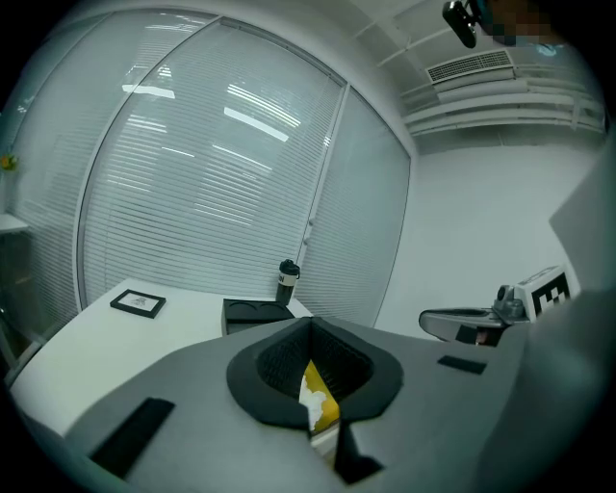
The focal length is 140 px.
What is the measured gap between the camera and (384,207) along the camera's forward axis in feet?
3.58

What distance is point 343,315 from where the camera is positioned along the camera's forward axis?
1002mm

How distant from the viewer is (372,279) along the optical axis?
113.4cm

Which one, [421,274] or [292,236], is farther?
[421,274]

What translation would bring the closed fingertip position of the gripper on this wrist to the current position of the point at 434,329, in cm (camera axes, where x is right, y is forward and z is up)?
(14.8, 2.2, -5.1)

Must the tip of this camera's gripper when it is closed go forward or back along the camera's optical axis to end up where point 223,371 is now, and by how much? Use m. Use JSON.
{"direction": "back", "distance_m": 0.070}

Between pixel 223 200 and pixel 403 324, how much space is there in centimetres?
158.6

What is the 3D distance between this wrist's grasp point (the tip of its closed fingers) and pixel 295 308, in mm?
572

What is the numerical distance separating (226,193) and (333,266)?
2.262 feet

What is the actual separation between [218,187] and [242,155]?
0.17 m

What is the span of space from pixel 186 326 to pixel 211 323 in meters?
0.08

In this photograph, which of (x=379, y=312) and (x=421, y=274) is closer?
(x=421, y=274)

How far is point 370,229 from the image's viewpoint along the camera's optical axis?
3.345ft

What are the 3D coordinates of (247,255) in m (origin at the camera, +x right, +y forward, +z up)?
(-0.267, 0.602, -0.042)

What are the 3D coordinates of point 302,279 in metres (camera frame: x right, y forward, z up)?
(-0.036, 0.776, -0.184)

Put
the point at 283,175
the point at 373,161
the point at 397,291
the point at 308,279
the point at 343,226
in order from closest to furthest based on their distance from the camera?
the point at 283,175
the point at 308,279
the point at 343,226
the point at 373,161
the point at 397,291

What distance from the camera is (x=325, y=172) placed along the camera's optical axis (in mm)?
742

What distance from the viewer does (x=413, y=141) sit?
1.32m

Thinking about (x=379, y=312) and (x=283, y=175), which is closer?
(x=283, y=175)

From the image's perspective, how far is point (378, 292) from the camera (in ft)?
3.99

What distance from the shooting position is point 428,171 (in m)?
1.27

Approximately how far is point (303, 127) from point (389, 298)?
1.51 m

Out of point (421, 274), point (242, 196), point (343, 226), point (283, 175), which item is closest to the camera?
point (242, 196)

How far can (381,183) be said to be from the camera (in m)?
1.04

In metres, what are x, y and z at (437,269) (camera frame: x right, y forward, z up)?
(1.101, 1.004, -0.200)

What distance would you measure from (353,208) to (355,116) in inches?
27.73

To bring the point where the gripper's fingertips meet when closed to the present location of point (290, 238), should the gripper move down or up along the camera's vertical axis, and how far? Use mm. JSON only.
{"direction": "up", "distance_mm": 91}
